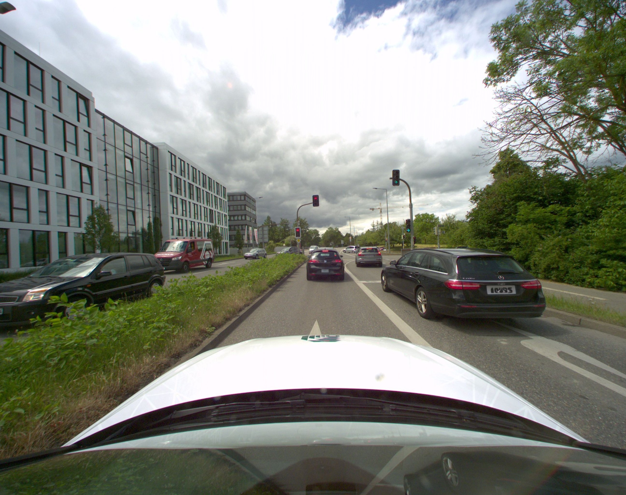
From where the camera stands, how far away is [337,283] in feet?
32.2

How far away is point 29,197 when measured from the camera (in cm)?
1924

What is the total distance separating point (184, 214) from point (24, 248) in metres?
24.2

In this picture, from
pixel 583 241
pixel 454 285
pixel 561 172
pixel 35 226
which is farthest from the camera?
pixel 35 226

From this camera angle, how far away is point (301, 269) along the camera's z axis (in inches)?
634

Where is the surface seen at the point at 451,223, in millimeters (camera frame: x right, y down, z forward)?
(30257, -4984, 52680)

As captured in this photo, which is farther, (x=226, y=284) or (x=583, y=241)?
(x=583, y=241)

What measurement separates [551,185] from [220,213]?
57.7m

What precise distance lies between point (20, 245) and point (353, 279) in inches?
1031

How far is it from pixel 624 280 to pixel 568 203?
238 inches

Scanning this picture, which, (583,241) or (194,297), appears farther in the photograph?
(583,241)

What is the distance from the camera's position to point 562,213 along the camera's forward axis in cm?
1244

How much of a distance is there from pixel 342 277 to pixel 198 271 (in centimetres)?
1082

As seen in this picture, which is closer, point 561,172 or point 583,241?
point 583,241

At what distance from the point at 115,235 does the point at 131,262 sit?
18.8 m

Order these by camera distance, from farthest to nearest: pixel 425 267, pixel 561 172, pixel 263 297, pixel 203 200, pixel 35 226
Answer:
pixel 203 200, pixel 35 226, pixel 561 172, pixel 263 297, pixel 425 267

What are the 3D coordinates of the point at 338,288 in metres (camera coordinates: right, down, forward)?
(0.77, 1.52, 8.46)

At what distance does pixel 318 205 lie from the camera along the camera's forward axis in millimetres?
23935

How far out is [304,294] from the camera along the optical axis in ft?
24.4

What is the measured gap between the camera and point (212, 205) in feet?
174

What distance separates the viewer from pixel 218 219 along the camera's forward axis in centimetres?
5608

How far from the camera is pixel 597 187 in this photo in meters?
9.82

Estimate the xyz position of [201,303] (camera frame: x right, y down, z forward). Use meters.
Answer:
(-2.48, 1.22, 5.00)
